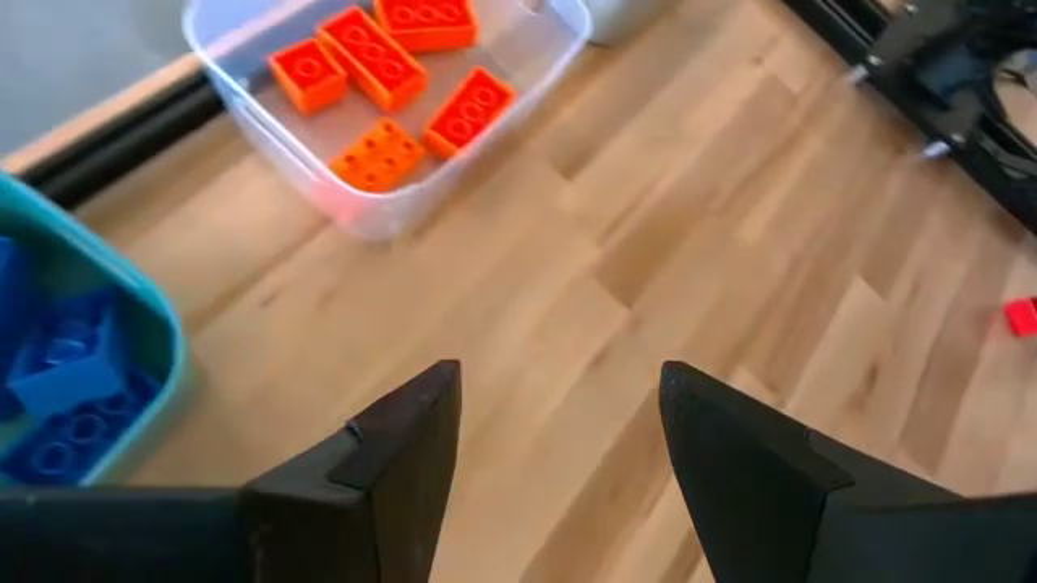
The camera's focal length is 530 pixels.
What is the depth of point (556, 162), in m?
0.383
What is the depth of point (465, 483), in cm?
30.2
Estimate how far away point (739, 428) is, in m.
0.077
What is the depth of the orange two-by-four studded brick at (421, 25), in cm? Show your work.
Actual size ≈ 6.4 cm
Edges: (383, 25), (477, 25)
Size in the image = 477 - 383 = 94 px
Depth = focal length × actual size / size in the image = 530 × 6.4 / 94 = 36.1 cm
